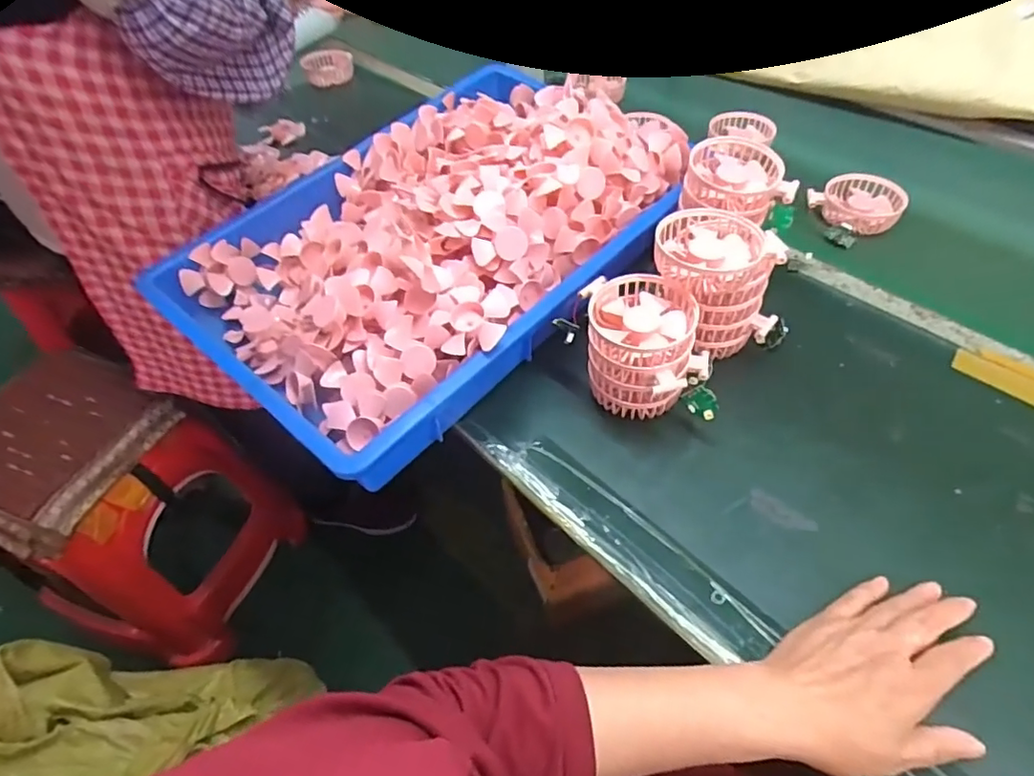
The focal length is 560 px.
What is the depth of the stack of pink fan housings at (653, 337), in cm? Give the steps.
Opposite edges: (645, 273), (645, 419)
True size ≈ 13.3 cm
Size in pixels = 419 - 273 = 146 px
Distance from the camera = focal length * true size / size in pixels = 560 * 13.3 / 146 = 51.0 cm
